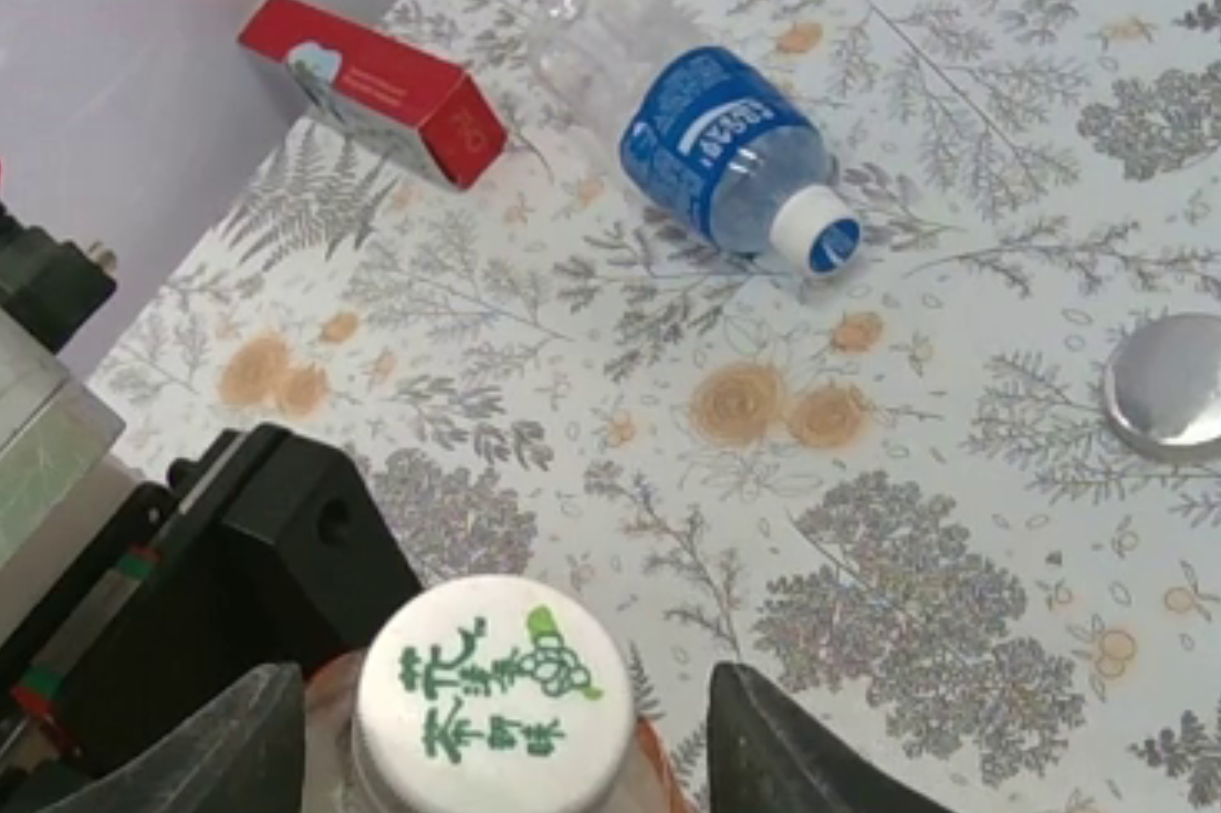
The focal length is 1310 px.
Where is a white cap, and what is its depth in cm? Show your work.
Position in the image: (496, 688)
Endpoints: (356, 730), (632, 730)
Size in pixels = 632 - 356 = 276 px
Physical size ≈ 2.8 cm
Distance = focal length × physical size / size in pixels = 1310 × 2.8 / 276 = 13.3 cm
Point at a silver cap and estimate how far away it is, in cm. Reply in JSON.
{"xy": [1189, 379], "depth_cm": 44.2}
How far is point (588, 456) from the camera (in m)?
0.560
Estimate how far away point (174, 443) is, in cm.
69.9
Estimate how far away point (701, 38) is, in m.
0.617
